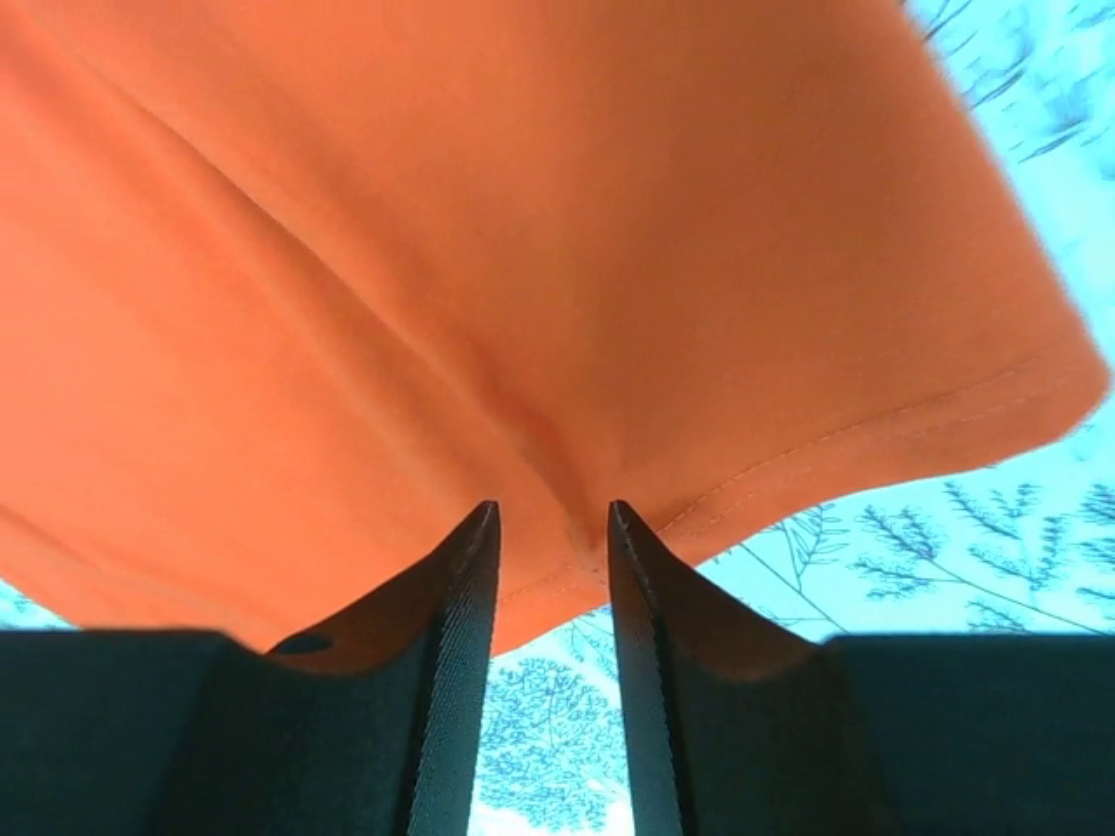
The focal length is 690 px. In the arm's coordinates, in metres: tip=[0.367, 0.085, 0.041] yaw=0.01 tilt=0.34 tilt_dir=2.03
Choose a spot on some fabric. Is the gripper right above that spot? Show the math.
Fabric: at (358, 270)
Going straight down, the gripper lands at: (570, 440)
Gap right in the image ≈ -0.049 m
Gap up in the image ≈ 0.043 m
Image right, in the arm's axes = (cos(yaw), sin(yaw)) = (cos(0.01), sin(0.01)) = (1.000, 0.010)
Image up, in the arm's axes = (-sin(yaw), cos(yaw)) = (-0.010, 1.000)
Move = gap right · image right + gap up · image up = -0.049 · (1.000, 0.010) + 0.043 · (-0.010, 1.000) = (-0.049, 0.043) m
Target = tip + move = (0.367, 0.085) + (-0.049, 0.043) = (0.318, 0.128) m
Length of the move = √((-0.049)² + 0.043²) = 0.065 m
Lined up (within 0.02 m)? 0.065 ≥ 0.02, so no
